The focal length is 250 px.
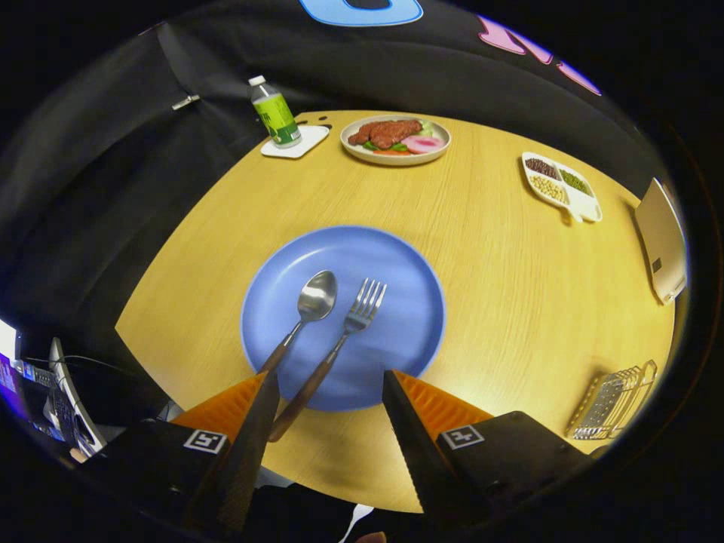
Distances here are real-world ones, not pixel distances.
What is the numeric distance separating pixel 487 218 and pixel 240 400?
344mm

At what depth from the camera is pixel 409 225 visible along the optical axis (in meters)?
0.307

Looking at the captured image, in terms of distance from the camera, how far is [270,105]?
1.144 ft

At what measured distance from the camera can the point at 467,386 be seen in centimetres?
19.9

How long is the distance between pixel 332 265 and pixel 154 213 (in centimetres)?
75.5

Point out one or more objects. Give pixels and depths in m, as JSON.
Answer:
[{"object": "round blue plate", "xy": [401, 302], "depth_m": 0.242}, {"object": "woodgrain counter", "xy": [507, 265], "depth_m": 0.259}]

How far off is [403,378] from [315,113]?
783mm

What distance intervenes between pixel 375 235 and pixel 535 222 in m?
0.237

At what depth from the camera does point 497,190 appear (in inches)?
12.74

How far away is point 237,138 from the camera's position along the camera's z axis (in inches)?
29.12

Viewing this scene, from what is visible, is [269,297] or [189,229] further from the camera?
[189,229]

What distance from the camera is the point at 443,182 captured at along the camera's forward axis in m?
0.345

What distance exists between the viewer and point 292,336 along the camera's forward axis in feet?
0.745

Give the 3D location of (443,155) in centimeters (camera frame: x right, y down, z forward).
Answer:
(15.2, -23.8, 38.5)

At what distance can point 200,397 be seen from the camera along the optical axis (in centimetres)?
21.5

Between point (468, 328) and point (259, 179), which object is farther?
point (259, 179)

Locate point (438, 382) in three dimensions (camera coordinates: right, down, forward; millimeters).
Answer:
(77, 120, 207)

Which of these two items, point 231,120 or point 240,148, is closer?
point 231,120
